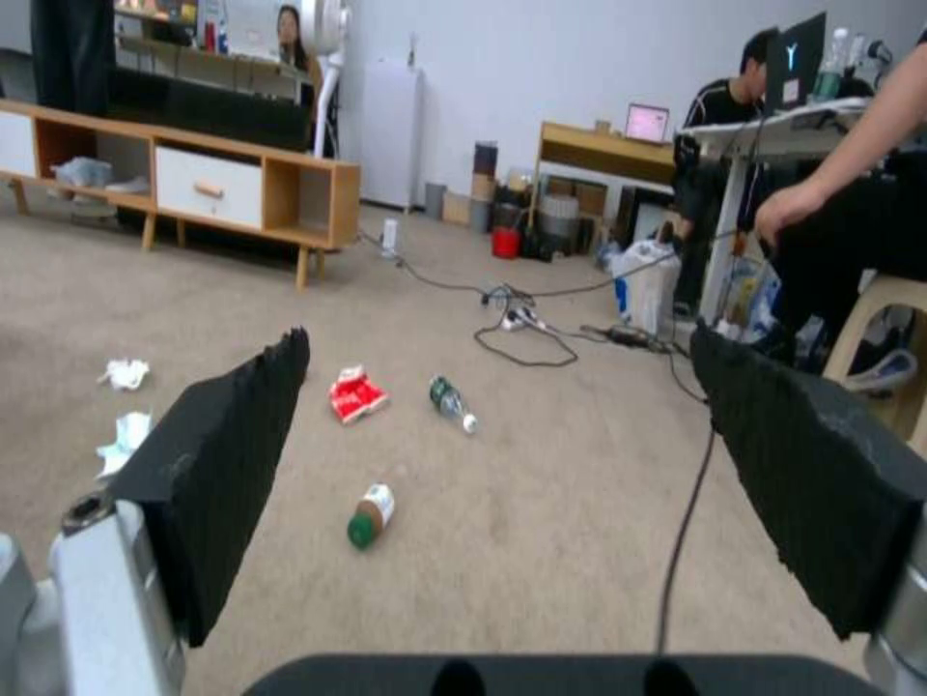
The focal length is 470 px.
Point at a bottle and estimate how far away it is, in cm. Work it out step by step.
Location: (445, 397)
Edges: (430, 383), (475, 428)
Apparent size = √((475 - 430)² + (428 - 383)²) = 64 px
Real size ≈ 15.3 cm
Distance = focal length × real size / apparent size = 470 × 15.3 / 64 = 112.4 cm
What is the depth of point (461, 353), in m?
1.595
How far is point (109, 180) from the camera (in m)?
2.030
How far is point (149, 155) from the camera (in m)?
2.072
